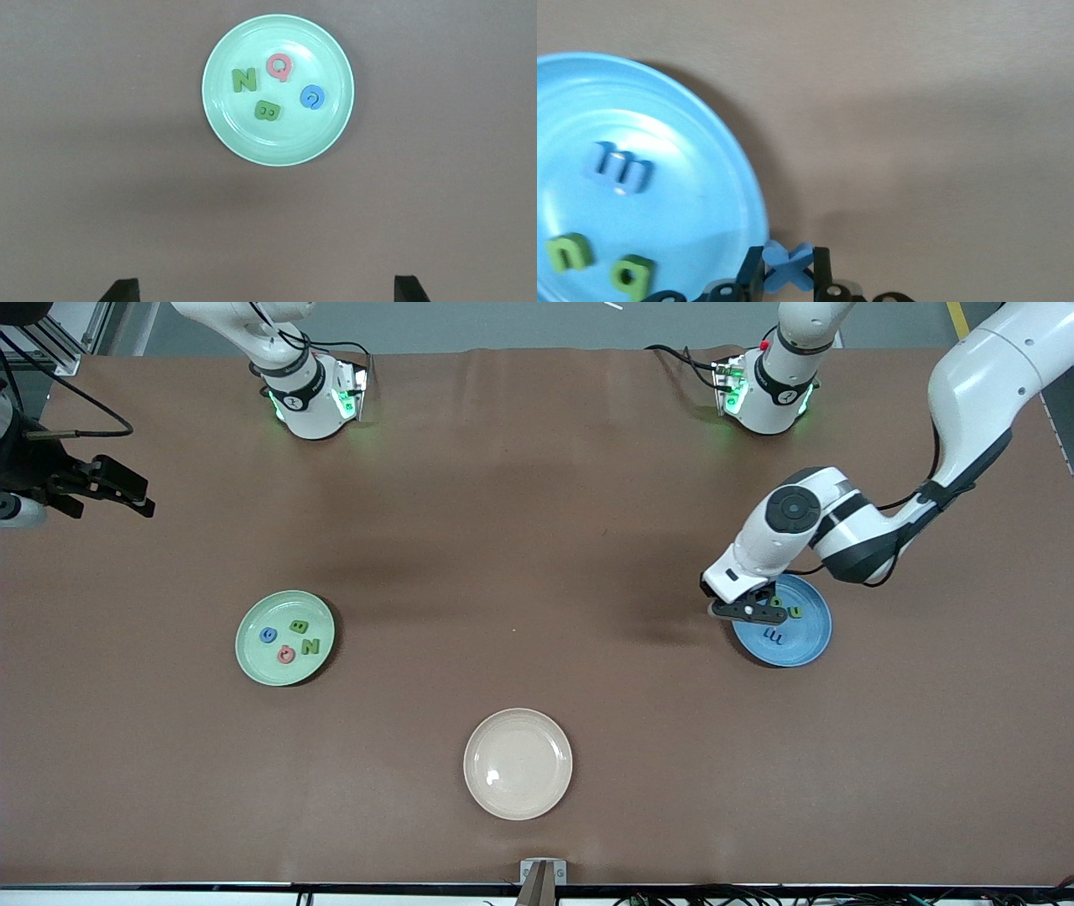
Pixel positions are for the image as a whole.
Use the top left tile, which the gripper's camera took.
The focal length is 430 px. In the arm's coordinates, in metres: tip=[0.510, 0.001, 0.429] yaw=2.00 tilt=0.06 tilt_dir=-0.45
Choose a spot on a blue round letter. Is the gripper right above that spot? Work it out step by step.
Blue round letter: at (314, 97)
Spot straight below the gripper: (297, 123)
Gap right in the picture ≈ 0.023 m
Gap up in the picture ≈ 0.036 m
Picture right, in the arm's axes = (cos(yaw), sin(yaw)) = (cos(2.00), sin(2.00)) = (-0.416, 0.909)
Picture up, in the arm's axes = (-sin(yaw), cos(yaw)) = (-0.909, -0.416)
Move = gap right × picture right + gap up × picture up = 0.023 × (-0.416, 0.909) + 0.036 × (-0.909, -0.416) = (-0.042, 0.006) m
Target = tip + move = (0.510, 0.001) + (-0.042, 0.006) = (0.468, 0.007) m
Length of the move = √((-0.042)² + 0.006²) = 0.042 m
Lined up (within 0.02 m)? 0.042 ≥ 0.02, so no
